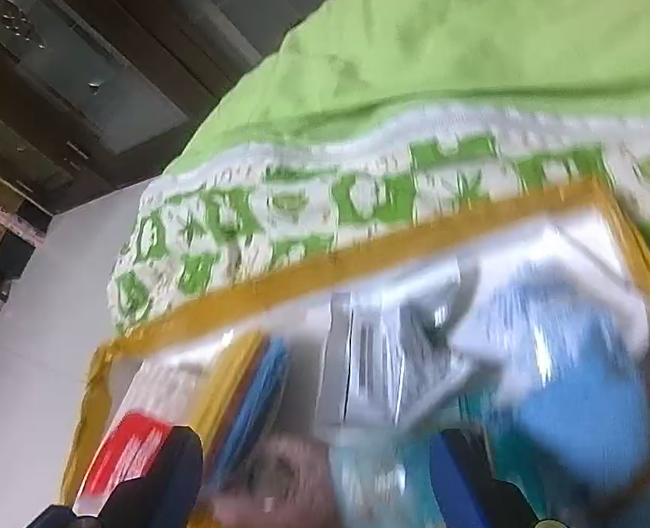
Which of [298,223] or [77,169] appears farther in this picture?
[77,169]

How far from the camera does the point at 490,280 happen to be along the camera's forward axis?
19.5 centimetres

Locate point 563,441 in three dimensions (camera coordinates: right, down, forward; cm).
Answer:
(6.4, 4.6, 11.0)

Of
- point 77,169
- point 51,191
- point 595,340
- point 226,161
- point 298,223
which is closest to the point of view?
point 595,340

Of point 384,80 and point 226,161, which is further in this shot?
point 226,161

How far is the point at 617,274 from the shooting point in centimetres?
16.1

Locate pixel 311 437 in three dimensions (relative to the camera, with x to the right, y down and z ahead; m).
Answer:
(-0.006, 0.075, 0.197)

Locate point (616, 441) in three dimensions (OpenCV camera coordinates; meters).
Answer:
(0.076, 0.044, 0.100)

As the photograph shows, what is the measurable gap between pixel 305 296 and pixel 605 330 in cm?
14.5

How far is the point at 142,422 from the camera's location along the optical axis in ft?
0.73

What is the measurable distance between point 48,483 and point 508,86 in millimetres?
1547

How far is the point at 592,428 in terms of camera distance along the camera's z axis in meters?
0.10

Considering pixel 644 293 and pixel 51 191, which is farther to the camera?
pixel 51 191

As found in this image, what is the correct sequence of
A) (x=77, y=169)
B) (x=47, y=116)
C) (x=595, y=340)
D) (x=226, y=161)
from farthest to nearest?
(x=77, y=169), (x=47, y=116), (x=226, y=161), (x=595, y=340)

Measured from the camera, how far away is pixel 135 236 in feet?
1.19

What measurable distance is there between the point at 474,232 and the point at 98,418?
23.6 centimetres

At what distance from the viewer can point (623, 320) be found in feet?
0.43

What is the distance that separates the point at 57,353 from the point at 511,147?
1715mm

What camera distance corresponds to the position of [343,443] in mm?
179

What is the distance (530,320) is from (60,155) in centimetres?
213.2

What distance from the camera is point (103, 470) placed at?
204 millimetres

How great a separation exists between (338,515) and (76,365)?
148.0 cm

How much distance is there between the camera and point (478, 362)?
0.17m
